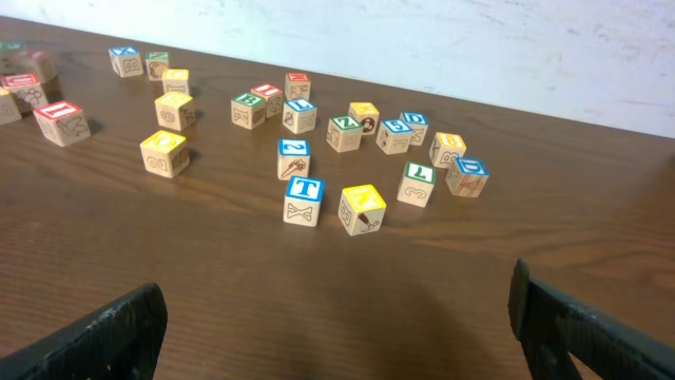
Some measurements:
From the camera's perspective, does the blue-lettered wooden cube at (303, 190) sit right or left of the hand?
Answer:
left
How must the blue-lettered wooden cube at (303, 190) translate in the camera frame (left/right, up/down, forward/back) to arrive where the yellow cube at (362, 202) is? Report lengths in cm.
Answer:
right 4.9 centimeters, down 1.0 centimeters, back 0.0 centimeters
